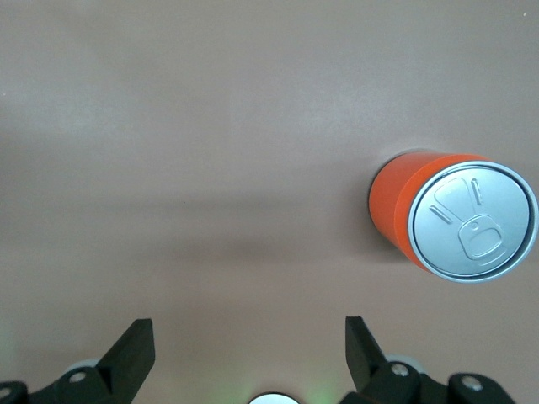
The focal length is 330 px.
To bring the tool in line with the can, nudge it right.
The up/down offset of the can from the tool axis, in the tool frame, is two centimetres up.
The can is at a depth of forty-two centimetres.
